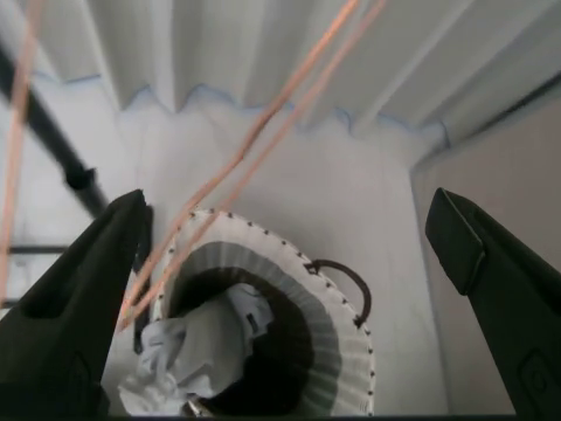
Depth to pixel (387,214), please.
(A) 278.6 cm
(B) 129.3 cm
B
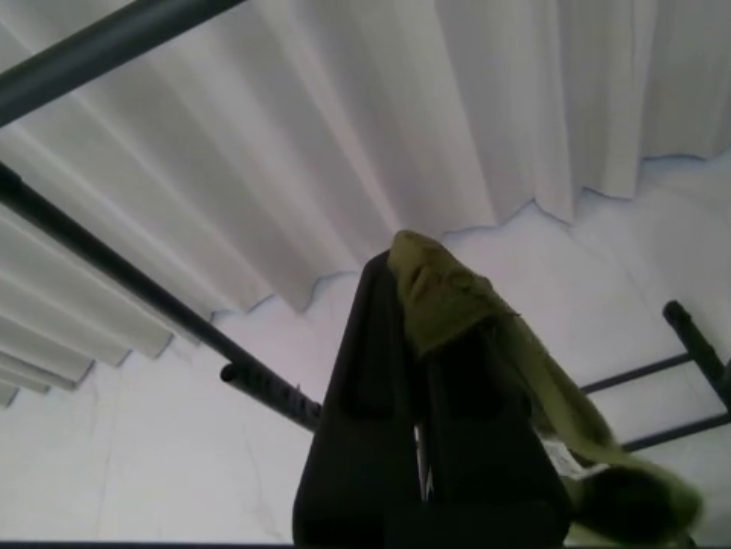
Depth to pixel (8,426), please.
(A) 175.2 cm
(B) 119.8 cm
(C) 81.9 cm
A
